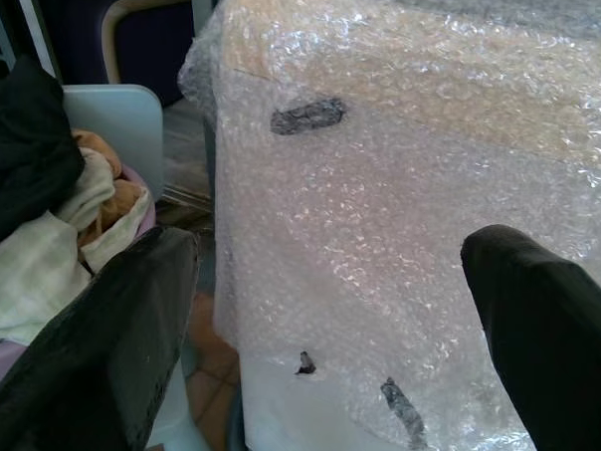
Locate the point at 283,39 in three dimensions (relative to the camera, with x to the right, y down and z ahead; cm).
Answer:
(-1.0, -11.3, 23.9)

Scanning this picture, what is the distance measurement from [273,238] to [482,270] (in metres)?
0.22

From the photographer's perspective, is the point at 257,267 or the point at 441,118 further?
the point at 257,267

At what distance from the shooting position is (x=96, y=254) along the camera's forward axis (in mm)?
340

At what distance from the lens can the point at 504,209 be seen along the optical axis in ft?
0.69

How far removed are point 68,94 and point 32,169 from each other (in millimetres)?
212

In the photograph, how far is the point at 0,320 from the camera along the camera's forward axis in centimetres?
26.7

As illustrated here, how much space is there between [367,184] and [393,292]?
2.91 inches

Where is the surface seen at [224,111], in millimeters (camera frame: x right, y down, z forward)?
(-55, -83, 288)

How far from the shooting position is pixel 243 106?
0.28 meters

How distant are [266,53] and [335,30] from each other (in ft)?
0.16

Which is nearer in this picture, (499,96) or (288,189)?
(499,96)

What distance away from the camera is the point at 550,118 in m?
0.19

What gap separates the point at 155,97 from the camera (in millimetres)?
536

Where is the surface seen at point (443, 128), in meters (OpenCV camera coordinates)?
(0.076, -0.051, 0.212)

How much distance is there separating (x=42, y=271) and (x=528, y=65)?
0.32 m

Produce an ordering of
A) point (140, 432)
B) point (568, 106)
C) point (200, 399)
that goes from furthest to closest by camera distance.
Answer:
point (200, 399) → point (568, 106) → point (140, 432)

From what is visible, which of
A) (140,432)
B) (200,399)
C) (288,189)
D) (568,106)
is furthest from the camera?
(200,399)

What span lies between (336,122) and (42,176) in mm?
245

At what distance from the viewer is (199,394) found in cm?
87.5

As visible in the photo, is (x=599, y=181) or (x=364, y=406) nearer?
(x=599, y=181)

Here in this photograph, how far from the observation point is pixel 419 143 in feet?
0.72

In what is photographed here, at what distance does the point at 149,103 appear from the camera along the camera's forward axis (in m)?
0.54
